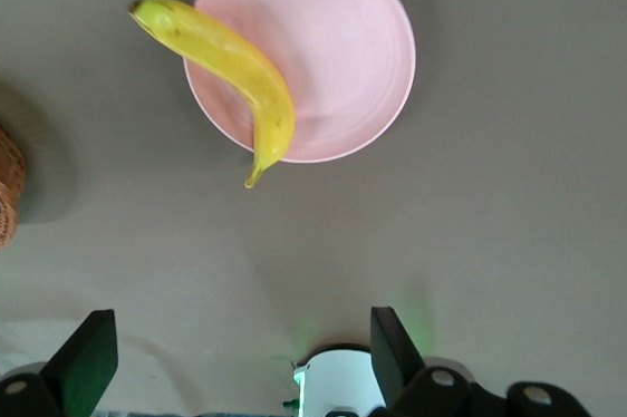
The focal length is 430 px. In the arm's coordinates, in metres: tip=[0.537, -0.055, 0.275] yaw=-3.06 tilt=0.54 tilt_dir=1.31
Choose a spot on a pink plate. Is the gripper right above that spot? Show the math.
Pink plate: at (326, 18)
Spot straight below the gripper: (316, 52)
Offset right in the image: about 0.006 m
Offset up in the image: about 0.031 m
Image right, in the arm's axes = (cos(yaw), sin(yaw)) = (cos(-3.06), sin(-3.06)) = (-0.997, -0.082)
Image up, in the arm's axes = (-sin(yaw), cos(yaw)) = (0.082, -0.997)
Move = offset right * image right + offset up * image up = 0.006 * (-0.997, -0.082) + 0.031 * (0.082, -0.997) = (-0.003, -0.031) m
Goal = tip + move = (0.537, -0.055) + (-0.003, -0.031) = (0.534, -0.086) m
Length of the move = sqrt((-0.003)^2 + (-0.031)^2) = 0.031 m
Lined up (within 0.02 m)? 0.031 >= 0.02, so no
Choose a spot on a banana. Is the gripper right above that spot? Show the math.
Banana: at (184, 29)
Spot straight below the gripper: (316, 52)
Offset right in the image: about -0.095 m
Offset up in the image: about 0.035 m
Image right, in the arm's axes = (cos(yaw), sin(yaw)) = (cos(-3.06), sin(-3.06)) = (-0.997, -0.082)
Image up, in the arm's axes = (-sin(yaw), cos(yaw)) = (0.082, -0.997)
Move = offset right * image right + offset up * image up = -0.095 * (-0.997, -0.082) + 0.035 * (0.082, -0.997) = (0.098, -0.027) m
Goal = tip + move = (0.537, -0.055) + (0.098, -0.027) = (0.635, -0.082) m
Length of the move = sqrt(0.098^2 + (-0.027)^2) = 0.102 m
Lined up (within 0.02 m)? 0.102 >= 0.02, so no
